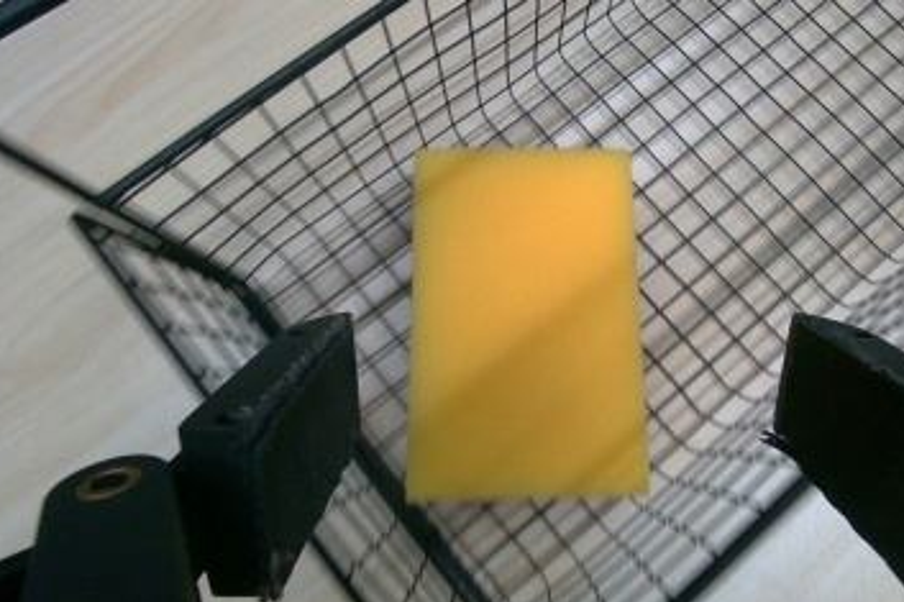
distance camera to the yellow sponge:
0.163 m
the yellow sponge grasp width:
0.066 m
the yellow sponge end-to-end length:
0.103 m
